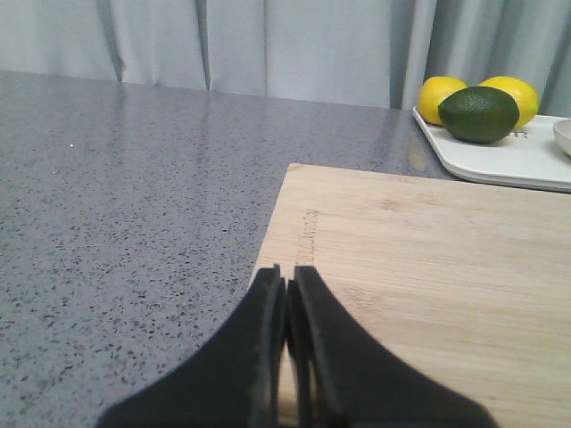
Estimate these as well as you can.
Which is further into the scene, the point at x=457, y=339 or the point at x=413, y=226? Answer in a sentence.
That's the point at x=413, y=226.

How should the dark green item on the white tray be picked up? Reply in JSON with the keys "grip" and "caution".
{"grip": "close gently around its sides", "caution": "avoid squeezing hard or knocking the yellow items next to it"}

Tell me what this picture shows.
A pale wooden board lies on a speckled grey surface, with a dark green item and yellow items on a white tray behind it and dark gripper fingers at the bottom edge.

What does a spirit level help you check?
It shows whether a surface is level or upright.

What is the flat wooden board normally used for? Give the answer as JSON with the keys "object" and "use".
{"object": "wooden board", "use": "cutting and preparing food on"}

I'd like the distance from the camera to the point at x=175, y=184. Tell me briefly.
Somewhere near 0.36 metres.

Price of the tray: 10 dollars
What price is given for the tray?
10 dollars

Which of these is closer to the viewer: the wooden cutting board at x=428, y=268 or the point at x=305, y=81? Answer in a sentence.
That would be the wooden cutting board at x=428, y=268.

